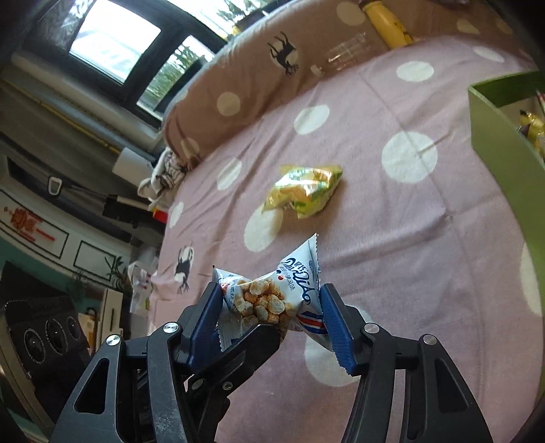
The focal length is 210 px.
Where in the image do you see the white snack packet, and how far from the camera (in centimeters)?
(273, 300), 10.5 centimeters

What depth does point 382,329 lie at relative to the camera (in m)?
0.073

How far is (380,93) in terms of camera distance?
0.230 m

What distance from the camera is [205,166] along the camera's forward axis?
50.9cm

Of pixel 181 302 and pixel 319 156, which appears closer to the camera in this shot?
pixel 319 156

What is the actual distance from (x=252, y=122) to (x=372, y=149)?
358 mm

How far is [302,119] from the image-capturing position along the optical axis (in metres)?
0.323

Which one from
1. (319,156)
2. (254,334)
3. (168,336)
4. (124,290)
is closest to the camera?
(168,336)

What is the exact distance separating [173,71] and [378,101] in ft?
4.080

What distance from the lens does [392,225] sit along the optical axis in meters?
0.165

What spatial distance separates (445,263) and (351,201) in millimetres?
115

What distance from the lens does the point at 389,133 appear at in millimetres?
201

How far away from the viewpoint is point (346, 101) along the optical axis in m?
0.273

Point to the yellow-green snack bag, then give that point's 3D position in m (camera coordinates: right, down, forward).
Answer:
[303,191], at (0.033, -0.043, 0.211)

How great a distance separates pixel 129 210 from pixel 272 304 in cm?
140.5

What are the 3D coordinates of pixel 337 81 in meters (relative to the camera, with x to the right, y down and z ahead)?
(0.127, -0.292, 0.313)

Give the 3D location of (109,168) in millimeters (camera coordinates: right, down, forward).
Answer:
(-1045, -422, 1018)

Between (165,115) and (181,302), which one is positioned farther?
(165,115)

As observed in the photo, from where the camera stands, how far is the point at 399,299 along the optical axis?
0.450ft
